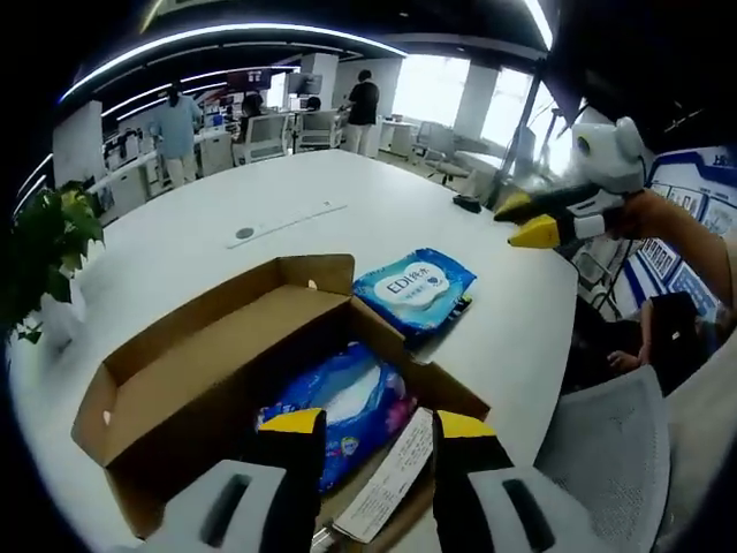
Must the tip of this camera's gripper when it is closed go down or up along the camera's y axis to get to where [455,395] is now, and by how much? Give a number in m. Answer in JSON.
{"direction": "down", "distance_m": 0.025}

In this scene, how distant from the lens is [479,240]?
1.765 ft

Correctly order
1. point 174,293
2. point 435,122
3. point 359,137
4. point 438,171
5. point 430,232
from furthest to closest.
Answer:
1. point 435,122
2. point 359,137
3. point 438,171
4. point 430,232
5. point 174,293

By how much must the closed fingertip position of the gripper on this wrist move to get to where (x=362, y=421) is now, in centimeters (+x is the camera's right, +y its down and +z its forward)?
(-1.1, 4.1, 4.5)

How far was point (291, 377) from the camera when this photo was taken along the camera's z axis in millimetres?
199

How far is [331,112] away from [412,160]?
1972mm

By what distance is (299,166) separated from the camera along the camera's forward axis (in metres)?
0.76

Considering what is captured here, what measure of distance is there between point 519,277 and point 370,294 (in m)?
0.35

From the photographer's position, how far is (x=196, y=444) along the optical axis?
0.13m

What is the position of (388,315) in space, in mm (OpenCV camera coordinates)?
(10, 16, 271)

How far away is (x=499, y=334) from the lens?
0.33 meters

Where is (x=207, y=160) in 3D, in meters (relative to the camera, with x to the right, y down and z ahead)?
(-1.937, -1.577, 1.878)

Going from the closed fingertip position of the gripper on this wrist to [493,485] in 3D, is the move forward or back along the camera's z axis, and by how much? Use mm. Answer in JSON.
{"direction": "back", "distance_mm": 76}

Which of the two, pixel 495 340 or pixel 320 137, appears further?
pixel 320 137

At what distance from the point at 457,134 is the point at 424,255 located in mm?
4336

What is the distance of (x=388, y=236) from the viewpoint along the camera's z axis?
47.2cm

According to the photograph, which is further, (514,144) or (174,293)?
(514,144)

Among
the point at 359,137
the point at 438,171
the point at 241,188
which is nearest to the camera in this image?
the point at 241,188

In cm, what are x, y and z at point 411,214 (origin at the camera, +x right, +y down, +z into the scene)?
(7.8, -21.0, 56.6)

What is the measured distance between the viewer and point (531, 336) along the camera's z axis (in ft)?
1.11

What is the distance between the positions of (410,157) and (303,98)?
221.3 cm

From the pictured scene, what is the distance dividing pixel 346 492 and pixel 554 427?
0.28 metres

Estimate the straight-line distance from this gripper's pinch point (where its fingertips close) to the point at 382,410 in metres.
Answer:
0.07

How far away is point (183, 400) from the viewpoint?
12.1cm

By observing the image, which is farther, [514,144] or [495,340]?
[514,144]

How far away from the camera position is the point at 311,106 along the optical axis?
7.433ft

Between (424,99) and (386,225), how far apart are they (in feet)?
15.49
